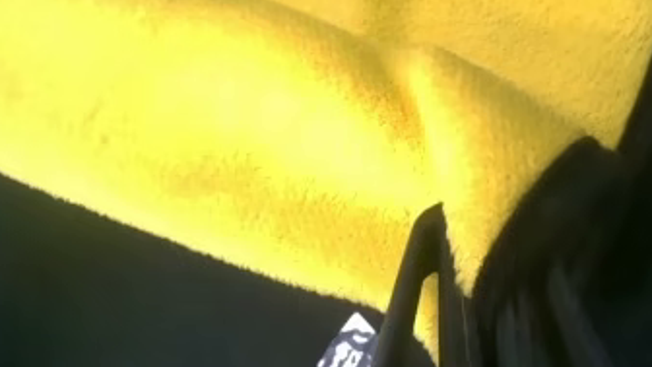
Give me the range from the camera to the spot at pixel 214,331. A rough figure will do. 25 centimeters
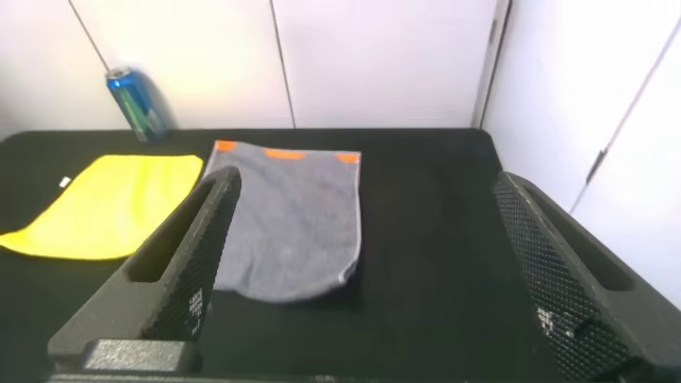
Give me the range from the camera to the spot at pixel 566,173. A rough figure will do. 44 centimeters
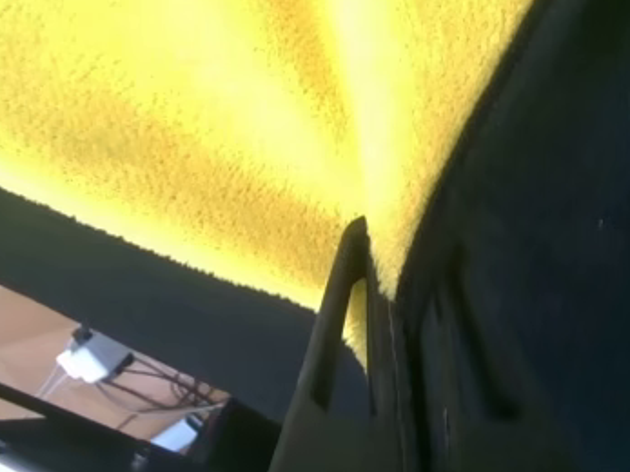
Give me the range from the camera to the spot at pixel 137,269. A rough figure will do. 26 centimeters
